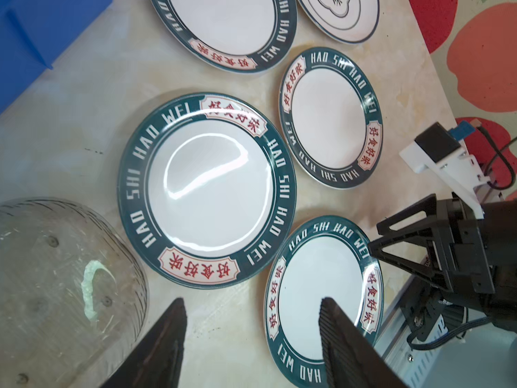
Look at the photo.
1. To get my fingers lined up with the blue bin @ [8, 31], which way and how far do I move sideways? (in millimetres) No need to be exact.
Left 141mm.
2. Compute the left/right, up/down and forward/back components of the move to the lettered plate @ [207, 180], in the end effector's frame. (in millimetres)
Left 46mm; down 25mm; forward 153mm.
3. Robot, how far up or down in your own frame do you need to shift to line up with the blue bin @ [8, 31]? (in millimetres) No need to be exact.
Up 97mm.
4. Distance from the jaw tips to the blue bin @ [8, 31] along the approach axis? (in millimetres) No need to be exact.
96mm.
